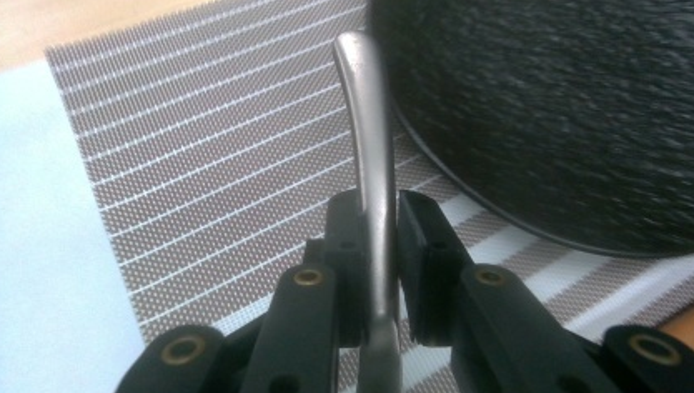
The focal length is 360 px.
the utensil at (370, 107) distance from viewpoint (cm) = 10.2
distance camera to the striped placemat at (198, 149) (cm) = 16.1
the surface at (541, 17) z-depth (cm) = 18.6
